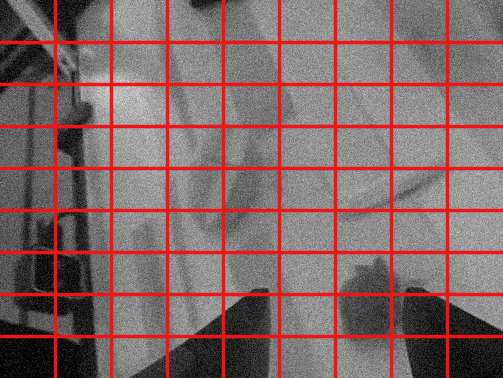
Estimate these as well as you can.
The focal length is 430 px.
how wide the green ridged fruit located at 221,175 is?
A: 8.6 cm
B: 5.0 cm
B

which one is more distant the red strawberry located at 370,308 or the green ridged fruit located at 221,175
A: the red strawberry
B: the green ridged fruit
B

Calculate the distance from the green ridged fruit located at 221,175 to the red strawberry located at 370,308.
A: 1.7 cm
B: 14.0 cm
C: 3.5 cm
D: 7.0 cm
B

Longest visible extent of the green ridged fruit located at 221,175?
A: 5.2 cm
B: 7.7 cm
B

